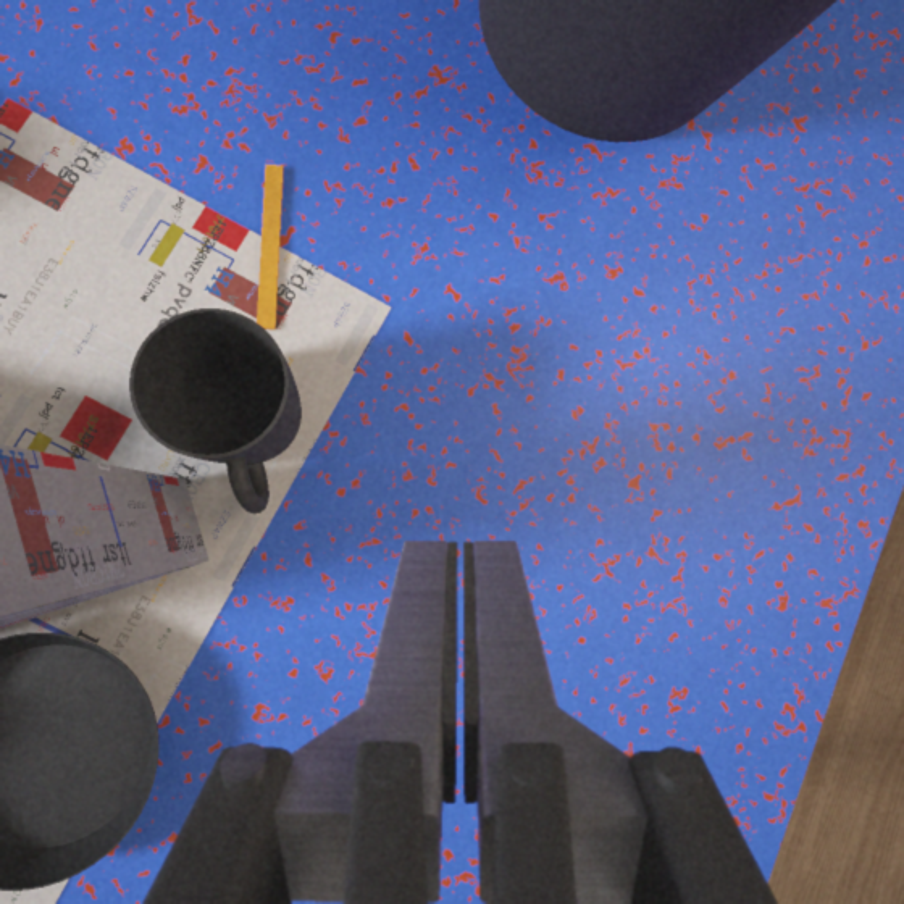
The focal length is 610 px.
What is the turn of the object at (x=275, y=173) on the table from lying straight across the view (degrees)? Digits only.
89
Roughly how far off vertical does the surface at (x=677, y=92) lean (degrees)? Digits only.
10
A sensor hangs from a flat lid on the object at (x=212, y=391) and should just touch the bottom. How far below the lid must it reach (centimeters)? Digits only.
8.7
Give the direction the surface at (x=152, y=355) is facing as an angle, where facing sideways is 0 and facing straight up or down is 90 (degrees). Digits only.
1
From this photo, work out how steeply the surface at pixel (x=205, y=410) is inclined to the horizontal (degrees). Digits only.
2
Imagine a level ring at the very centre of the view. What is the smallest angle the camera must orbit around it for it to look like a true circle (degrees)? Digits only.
9
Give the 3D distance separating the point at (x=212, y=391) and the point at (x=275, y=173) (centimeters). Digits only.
15.3
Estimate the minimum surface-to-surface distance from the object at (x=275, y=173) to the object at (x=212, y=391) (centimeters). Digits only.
2.3
